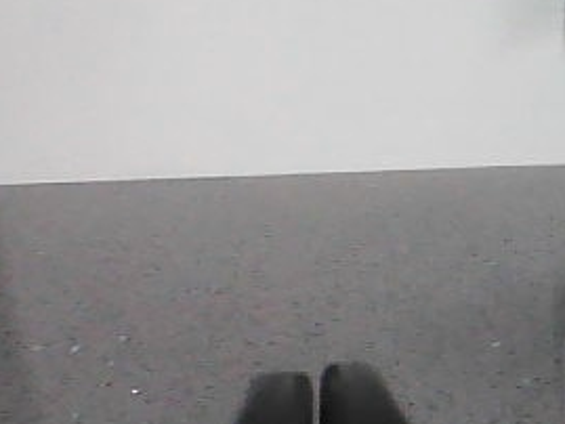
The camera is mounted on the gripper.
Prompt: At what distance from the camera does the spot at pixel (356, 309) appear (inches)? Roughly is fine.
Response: Roughly 19 in

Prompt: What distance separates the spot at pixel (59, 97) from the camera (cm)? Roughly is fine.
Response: Roughly 70 cm

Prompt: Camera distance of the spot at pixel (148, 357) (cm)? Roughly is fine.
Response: Roughly 45 cm

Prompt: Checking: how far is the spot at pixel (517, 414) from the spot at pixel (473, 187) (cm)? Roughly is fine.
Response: Roughly 30 cm

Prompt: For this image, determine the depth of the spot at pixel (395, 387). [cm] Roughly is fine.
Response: Roughly 41 cm

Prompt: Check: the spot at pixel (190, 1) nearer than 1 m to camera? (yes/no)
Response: Yes

